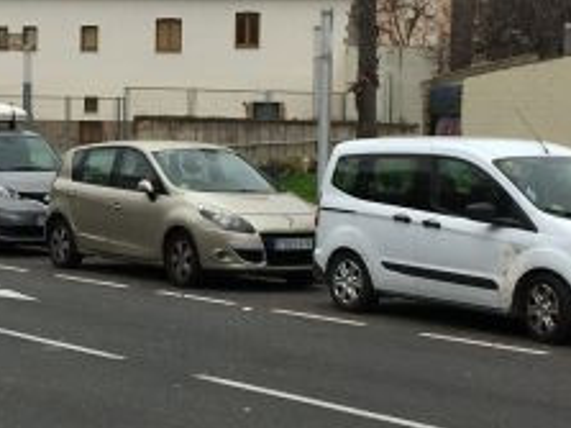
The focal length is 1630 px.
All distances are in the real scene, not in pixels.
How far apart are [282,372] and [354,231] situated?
4.51 meters

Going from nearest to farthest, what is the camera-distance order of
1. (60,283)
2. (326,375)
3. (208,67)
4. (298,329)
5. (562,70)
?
(326,375) → (298,329) → (60,283) → (562,70) → (208,67)

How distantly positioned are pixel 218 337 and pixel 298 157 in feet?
88.2

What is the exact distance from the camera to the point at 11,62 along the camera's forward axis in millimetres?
68059

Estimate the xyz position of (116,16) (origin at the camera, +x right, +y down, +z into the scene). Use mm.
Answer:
(-6991, -8227, 67781)

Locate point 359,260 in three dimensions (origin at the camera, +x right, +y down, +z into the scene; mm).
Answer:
(708, 448, 16317)

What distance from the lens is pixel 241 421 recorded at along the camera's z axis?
975 centimetres

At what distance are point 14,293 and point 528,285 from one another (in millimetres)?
5689

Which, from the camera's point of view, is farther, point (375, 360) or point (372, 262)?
point (372, 262)

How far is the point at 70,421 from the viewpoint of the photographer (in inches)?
376

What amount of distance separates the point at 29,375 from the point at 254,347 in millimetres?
2578

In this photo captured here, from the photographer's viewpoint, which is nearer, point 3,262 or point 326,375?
point 326,375

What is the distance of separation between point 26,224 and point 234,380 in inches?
457

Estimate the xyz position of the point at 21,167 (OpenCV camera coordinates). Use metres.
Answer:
(-3.83, -0.67, 23.60)

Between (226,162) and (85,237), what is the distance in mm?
1996

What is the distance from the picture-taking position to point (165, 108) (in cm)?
6161

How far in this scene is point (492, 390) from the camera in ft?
37.7

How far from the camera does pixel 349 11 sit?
220ft

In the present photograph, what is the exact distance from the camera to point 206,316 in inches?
616

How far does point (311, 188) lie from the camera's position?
34151mm

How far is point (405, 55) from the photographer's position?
55847 millimetres

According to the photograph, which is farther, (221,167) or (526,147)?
(221,167)

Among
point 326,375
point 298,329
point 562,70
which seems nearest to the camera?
point 326,375
